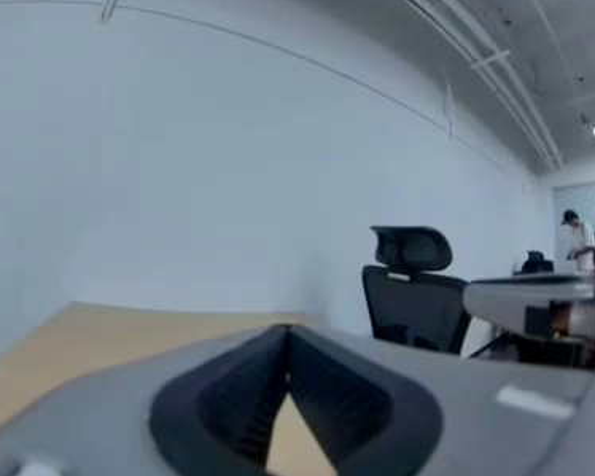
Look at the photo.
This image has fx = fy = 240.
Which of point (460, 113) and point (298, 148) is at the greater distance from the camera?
It would be point (460, 113).

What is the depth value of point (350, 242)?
Somewhere near 1.36 m.

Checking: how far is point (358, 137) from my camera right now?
About 1.40 m.

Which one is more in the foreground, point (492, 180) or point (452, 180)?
Point (452, 180) is nearer.

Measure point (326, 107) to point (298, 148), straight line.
0.36 m

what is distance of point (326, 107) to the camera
About 1.29 m from the camera.

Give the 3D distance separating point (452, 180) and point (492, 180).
It's about 1.19 m.

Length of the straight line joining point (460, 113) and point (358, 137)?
1.75 m

